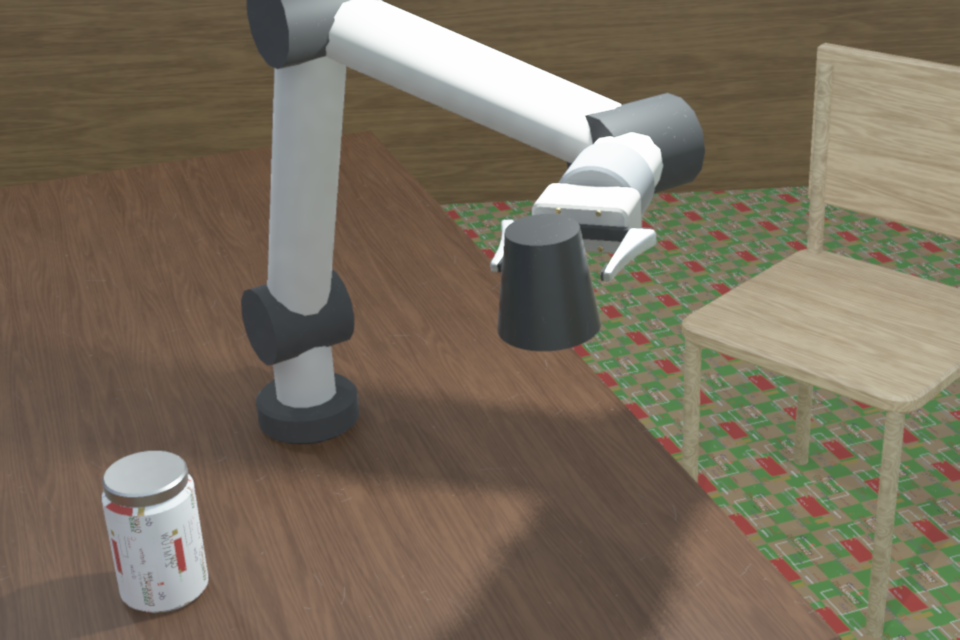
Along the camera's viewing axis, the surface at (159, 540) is one hundred twenty-six centimetres out.
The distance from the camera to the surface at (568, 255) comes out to one hundred four centimetres.
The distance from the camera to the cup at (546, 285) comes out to one hundred five centimetres.
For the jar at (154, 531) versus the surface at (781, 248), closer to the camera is the jar at (154, 531).
